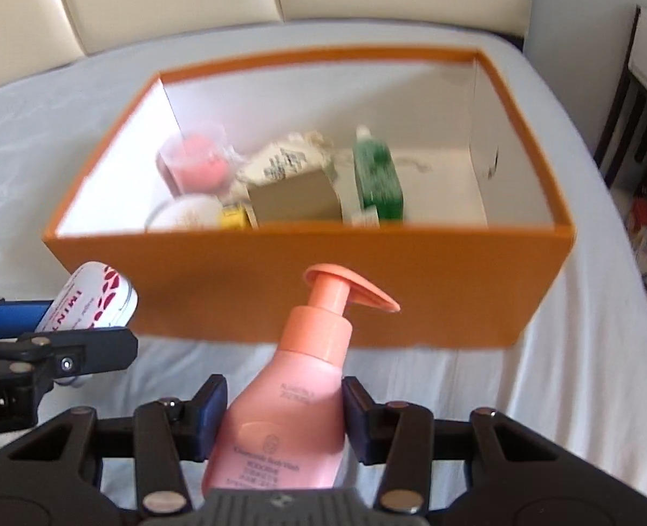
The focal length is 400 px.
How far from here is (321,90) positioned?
1.125 ft

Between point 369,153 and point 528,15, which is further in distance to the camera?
point 528,15

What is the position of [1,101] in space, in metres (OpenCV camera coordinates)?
(-0.792, -0.430, 0.717)

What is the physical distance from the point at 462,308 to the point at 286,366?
131 mm

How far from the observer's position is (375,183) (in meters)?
0.297

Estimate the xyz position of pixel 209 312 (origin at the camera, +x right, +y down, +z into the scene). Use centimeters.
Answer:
(-7.1, 3.0, 24.4)

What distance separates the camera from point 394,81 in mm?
328

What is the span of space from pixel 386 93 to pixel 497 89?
10.7 cm

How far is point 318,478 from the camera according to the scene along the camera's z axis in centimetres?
10.8

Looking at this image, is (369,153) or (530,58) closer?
(369,153)

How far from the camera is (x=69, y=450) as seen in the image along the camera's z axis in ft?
0.198

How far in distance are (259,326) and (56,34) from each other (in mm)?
909

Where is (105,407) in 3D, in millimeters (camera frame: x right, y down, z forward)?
(-157, 104, 250)

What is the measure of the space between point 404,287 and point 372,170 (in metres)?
0.133

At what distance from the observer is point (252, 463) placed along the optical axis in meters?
0.103

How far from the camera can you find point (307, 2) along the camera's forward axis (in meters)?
0.634

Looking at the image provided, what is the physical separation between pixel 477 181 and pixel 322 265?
26.5cm

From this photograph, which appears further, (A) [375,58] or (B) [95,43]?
(B) [95,43]

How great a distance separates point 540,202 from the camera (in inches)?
8.05

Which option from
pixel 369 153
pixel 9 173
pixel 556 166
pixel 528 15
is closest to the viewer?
pixel 369 153

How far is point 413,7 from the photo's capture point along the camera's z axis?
61.2 centimetres

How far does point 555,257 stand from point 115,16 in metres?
0.889

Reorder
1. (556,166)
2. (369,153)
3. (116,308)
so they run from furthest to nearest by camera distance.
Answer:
(556,166) → (369,153) → (116,308)
